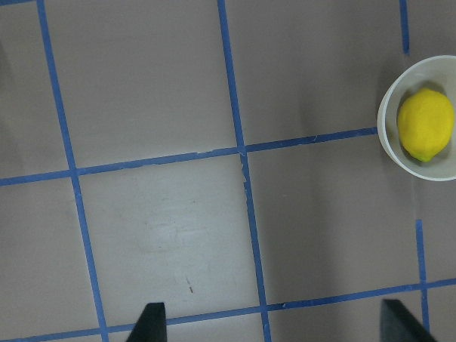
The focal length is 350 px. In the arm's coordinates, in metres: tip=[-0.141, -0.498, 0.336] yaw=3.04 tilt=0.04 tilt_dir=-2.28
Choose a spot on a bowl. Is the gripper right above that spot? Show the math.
Bowl: pixel (454, 75)
Where the gripper would land: (248, 203)
Error right in the image ≈ 0.267 m
Error up in the image ≈ 0.165 m
Image right, in the arm's axes = (cos(yaw), sin(yaw)) = (cos(3.04), sin(3.04)) = (-0.995, 0.101)
Image up, in the arm's axes = (-sin(yaw), cos(yaw)) = (-0.101, -0.995)
Move = error right · image right + error up · image up = 0.267 · (-0.995, 0.101) + 0.165 · (-0.101, -0.995) = (-0.282, -0.137) m
New position = tip + move = (-0.141, -0.498) + (-0.282, -0.137) = (-0.423, -0.635) m
Distance to move = √((-0.282)² + (-0.137)²) = 0.314 m
Lined up (within 0.02 m)? 0.314 ≥ 0.02, so no
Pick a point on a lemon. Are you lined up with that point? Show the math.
Lemon: pixel (426, 113)
Where the gripper would land: (248, 203)
Error right in the image ≈ 0.223 m
Error up in the image ≈ 0.116 m
Image right, in the arm's axes = (cos(yaw), sin(yaw)) = (cos(3.04), sin(3.04)) = (-0.995, 0.101)
Image up, in the arm's axes = (-sin(yaw), cos(yaw)) = (-0.101, -0.995)
Move = error right · image right + error up · image up = 0.223 · (-0.995, 0.101) + 0.116 · (-0.101, -0.995) = (-0.234, -0.093) m
New position = tip + move = (-0.141, -0.498) + (-0.234, -0.093) = (-0.375, -0.591) m
Distance to move = √((-0.234)² + (-0.093)²) = 0.252 m
Lined up (within 0.02 m)? 0.252 ≥ 0.02, so no
